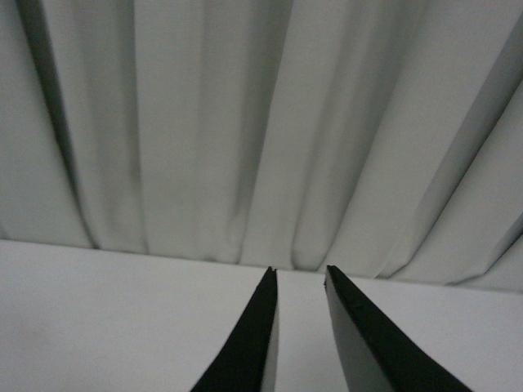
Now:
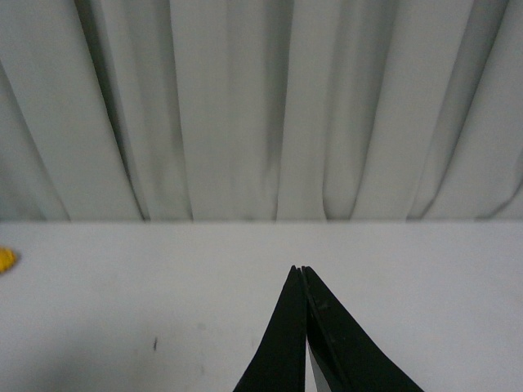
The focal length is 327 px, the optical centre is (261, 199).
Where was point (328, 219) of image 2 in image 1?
[295, 269]
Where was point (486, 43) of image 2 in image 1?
[488, 124]
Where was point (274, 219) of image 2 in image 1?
[237, 263]
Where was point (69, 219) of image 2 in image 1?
[6, 238]
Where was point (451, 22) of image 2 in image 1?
[456, 102]
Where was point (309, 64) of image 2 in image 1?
[293, 121]
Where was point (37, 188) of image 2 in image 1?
out of view
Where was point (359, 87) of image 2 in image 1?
[345, 148]
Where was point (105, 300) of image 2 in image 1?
[27, 354]
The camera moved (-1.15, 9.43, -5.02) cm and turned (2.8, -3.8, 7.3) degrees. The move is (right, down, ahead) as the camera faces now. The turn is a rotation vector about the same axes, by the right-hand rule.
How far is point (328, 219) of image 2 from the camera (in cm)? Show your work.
Match in image 1: (295, 269)
Lens distortion: small
Corrected for the turn = (295, 269) rotated by (-2.8, 3.8, -7.3) degrees = (327, 280)
Parallax in y = 280 - 219 = 61 px
Pixels from centre = 280 - 199 = 81 px
Depth = (focal length * move down - pixels from centre * move ahead) / parallax = (327 * 9.43 - 81 * (-5.02)) / 61 = (3083.61 - (-406.62)) / 61 = 3490.23 / 61 = 57.2 cm
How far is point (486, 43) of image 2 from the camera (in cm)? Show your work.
Match in image 1: (488, 124)
Lens distortion: small
Corrected for the turn = (488, 124) rotated by (-2.8, 3.8, -7.3) degrees = (508, 107)
Parallax in y = 107 - 43 = 64 px
Pixels from centre = 107 - 199 = -92 px
Depth = (focal length * move down - pixels from centre * move ahead) / parallax = (327 * 9.43 - (-92) * (-5.02)) / 64 = (3083.61 - 461.84) / 64 = 2621.77 / 64 = 41.0 cm
